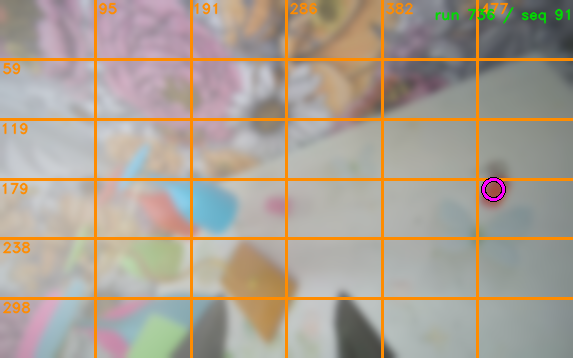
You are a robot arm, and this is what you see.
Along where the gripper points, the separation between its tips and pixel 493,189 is 0.217 m.
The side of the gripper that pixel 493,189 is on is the right.
